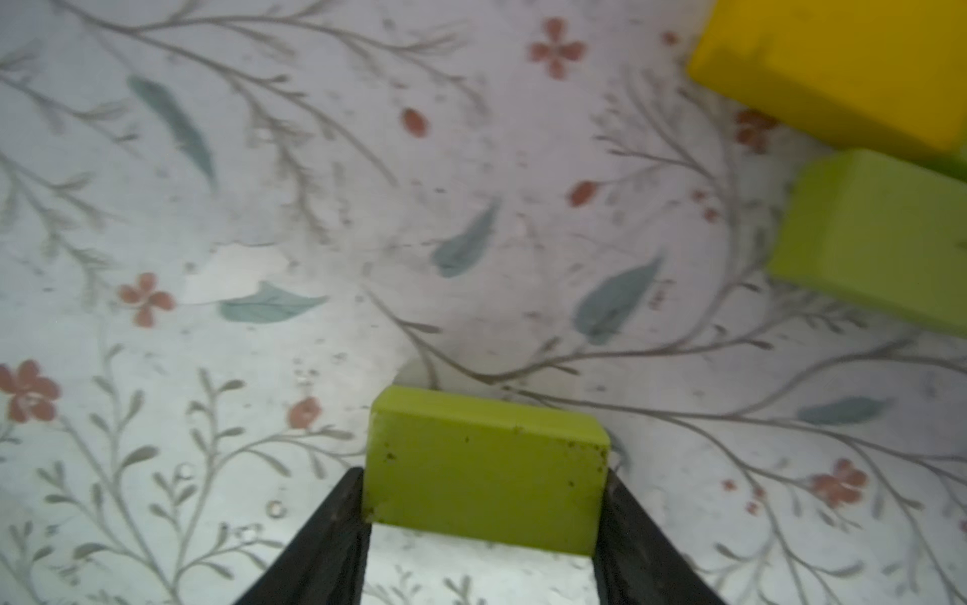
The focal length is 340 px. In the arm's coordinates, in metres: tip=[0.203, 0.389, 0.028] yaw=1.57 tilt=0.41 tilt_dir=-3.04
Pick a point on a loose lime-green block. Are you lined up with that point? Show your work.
Loose lime-green block: pixel (487, 471)
Going straight down, the gripper lands at: (481, 490)
Gap right in the image: about 0.002 m
Gap up in the image: about 0.011 m
Image right, in the arm's axes = (cos(yaw), sin(yaw)) = (cos(1.57), sin(1.57)) = (0.001, 1.000)
Image up, in the arm's axes = (-sin(yaw), cos(yaw)) = (-1.000, 0.001)
Move = gap right * image right + gap up * image up = 0.002 * (0.001, 1.000) + 0.011 * (-1.000, 0.001) = (-0.011, 0.002) m
New position = tip + move = (0.203, 0.389) + (-0.011, 0.002) = (0.192, 0.391) m
Distance to move = sqrt((-0.011)^2 + 0.002^2) = 0.011 m
Lined up (within 0.02 m)? 0.011 < 0.02, so yes
